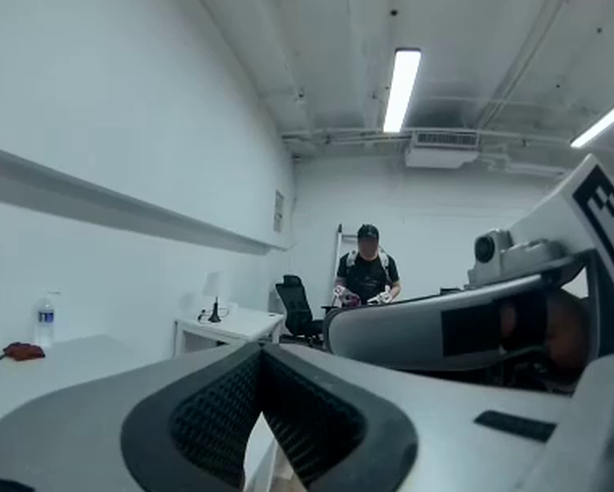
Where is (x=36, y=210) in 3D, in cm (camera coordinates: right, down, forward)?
(-92.5, -11.0, 51.6)

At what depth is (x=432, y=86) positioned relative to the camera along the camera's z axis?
84.39 inches

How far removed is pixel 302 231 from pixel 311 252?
32.8cm

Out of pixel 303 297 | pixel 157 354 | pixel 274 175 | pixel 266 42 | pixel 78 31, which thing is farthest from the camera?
pixel 303 297

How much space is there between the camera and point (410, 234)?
3254mm

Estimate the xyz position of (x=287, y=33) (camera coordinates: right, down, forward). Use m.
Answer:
(-0.074, -1.699, 1.554)

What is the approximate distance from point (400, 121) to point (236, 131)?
1503 mm

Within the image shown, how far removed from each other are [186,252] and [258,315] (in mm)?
759

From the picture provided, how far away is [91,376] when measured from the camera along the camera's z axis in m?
0.54

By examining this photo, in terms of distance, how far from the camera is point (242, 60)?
5.370ft

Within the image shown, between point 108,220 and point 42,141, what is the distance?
0.47m

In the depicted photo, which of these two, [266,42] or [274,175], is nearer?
[266,42]

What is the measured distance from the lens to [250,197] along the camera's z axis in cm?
205.2

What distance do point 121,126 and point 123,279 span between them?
710mm

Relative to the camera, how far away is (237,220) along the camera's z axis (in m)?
1.83

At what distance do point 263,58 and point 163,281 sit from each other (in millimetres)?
1857

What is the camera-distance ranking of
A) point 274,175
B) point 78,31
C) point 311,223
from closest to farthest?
1. point 78,31
2. point 274,175
3. point 311,223

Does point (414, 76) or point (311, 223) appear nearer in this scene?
point (414, 76)

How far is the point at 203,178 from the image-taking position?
4.411 feet

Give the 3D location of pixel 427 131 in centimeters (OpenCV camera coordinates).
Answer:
(142.0, -126.2, 256.7)

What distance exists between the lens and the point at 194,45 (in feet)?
3.51

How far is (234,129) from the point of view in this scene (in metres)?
1.66

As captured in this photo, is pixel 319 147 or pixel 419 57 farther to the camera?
pixel 319 147
